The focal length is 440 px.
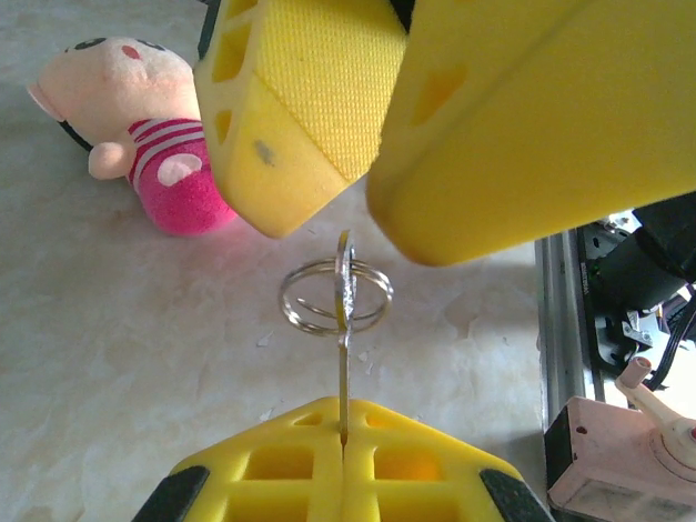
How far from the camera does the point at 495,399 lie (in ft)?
1.087

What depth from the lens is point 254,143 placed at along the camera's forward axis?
0.072 metres

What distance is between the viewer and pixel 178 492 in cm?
5.7

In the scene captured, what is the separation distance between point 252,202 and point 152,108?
285mm

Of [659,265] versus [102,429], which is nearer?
[102,429]

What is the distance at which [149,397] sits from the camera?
263mm

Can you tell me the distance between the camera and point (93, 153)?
11.33 inches

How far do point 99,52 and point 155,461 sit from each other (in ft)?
0.915

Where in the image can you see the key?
(343,360)

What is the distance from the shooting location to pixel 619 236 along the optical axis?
0.452 meters

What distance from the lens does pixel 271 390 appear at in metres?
0.287

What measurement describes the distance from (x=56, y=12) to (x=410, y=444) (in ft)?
2.010

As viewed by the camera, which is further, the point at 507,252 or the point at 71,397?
the point at 507,252

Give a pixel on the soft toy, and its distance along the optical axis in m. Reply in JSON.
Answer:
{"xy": [148, 160], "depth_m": 0.302}

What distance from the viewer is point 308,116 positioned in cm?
7.7

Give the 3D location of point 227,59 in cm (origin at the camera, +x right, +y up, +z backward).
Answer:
(-2.3, 3.8, -8.1)

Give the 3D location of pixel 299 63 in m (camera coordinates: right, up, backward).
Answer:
(-0.008, 0.034, -0.075)

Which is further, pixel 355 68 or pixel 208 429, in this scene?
pixel 208 429

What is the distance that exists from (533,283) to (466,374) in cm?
13.7
